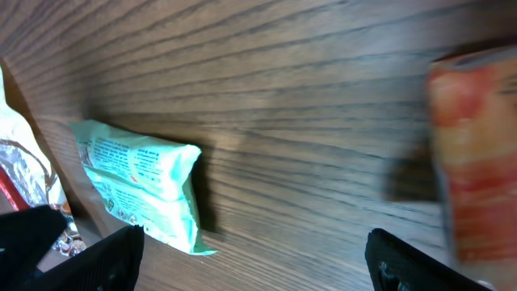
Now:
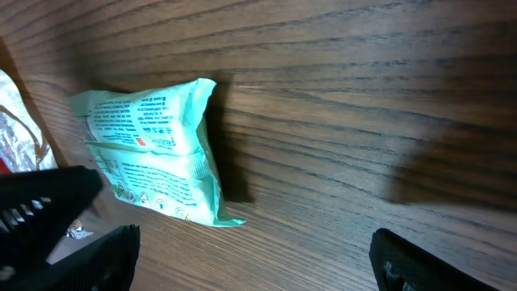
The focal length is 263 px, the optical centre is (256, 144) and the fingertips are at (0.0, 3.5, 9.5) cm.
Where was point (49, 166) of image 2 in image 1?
[57, 193]
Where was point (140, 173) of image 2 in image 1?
[131, 200]
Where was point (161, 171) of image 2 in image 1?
[149, 204]
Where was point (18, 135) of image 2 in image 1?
[30, 167]
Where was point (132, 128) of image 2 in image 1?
[128, 169]
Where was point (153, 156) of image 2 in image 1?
[144, 193]
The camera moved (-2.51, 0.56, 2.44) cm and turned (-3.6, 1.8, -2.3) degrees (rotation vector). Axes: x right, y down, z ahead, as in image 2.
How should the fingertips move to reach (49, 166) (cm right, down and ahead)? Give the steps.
Match in image 1: (57, 193)
Lens distortion: small
Without the rotation = (57, 193) rotated by (3.6, -1.8, 2.3) degrees = (44, 169)
Disparity in x = 44 - 49 = -5 px, too small to triangulate
Estimated depth ~ 24.8 cm
Right of the camera ~ -19.8 cm
Down from the camera ~ 2.1 cm
From the fingertips = (right, down, depth) - fingertips = (-19.8, 2.1, 24.8) - (0.0, 3.5, 9.5) = (-19.8, -1.4, 15.3) cm
If I closed now, would that point be between the fingertips? no
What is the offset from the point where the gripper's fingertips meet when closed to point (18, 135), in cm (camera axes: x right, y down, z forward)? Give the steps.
Match in image 1: (30, 167)
Lens distortion: small
Without the rotation = (30, 167) rotated by (3.6, -1.8, 2.3) degrees = (15, 141)
Disparity in y = 141 - 135 = 6 px, too small to triangulate
Estimated depth ~ 24.2 cm
Right of the camera ~ -22.2 cm
Down from the camera ~ -0.8 cm
From the fingertips = (right, down, depth) - fingertips = (-22.2, -0.8, 24.2) - (0.0, 3.5, 9.5) = (-22.2, -4.3, 14.7) cm
If I closed now, would that point be between the fingertips? no
